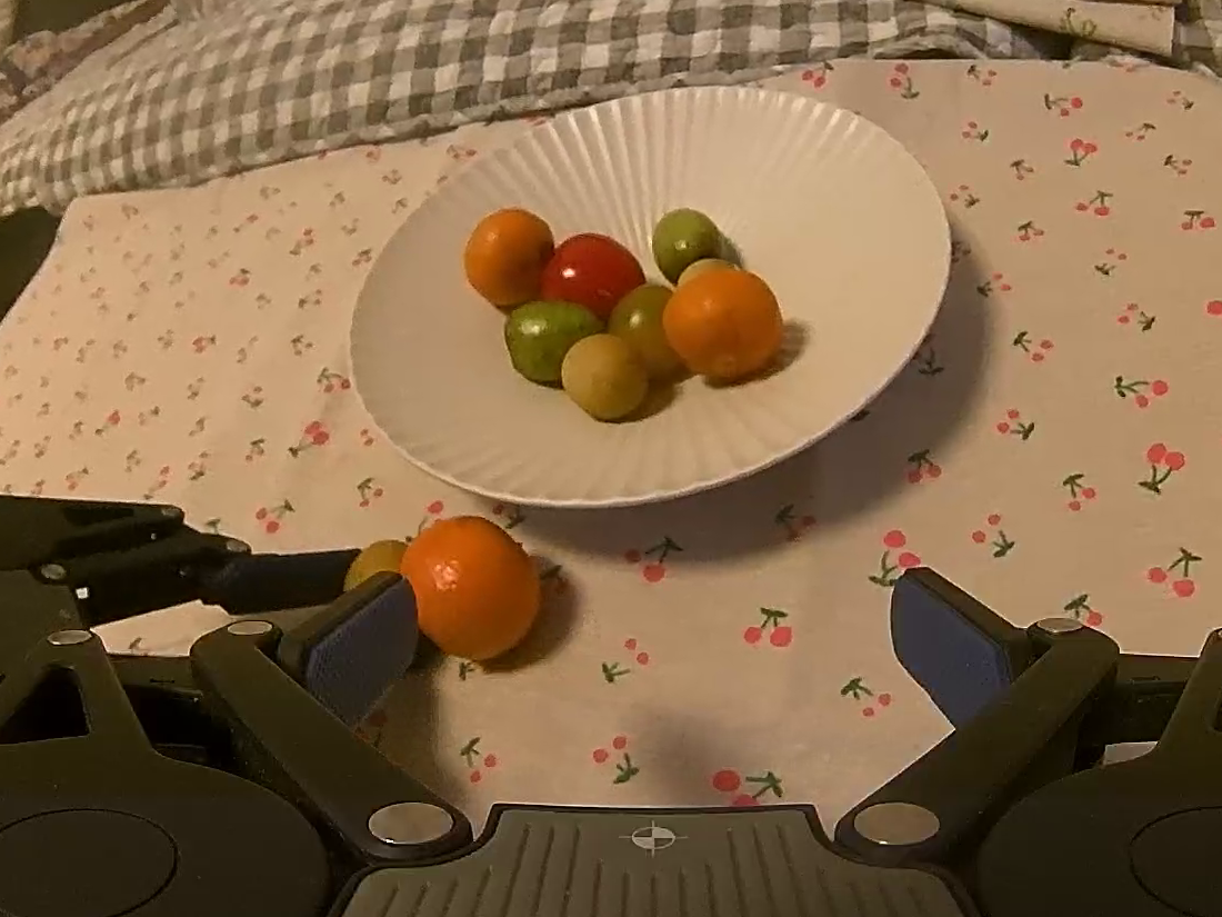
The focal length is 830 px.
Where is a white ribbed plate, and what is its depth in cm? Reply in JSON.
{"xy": [798, 168], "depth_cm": 31.5}
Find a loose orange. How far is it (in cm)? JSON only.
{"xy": [473, 584], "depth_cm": 21.3}
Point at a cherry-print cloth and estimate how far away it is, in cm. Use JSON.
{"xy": [1153, 391], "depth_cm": 23.1}
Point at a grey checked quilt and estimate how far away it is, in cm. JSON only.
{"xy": [489, 36], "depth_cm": 44.7}
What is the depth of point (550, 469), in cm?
23.9
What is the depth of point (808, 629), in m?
0.22
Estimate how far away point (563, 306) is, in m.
0.28
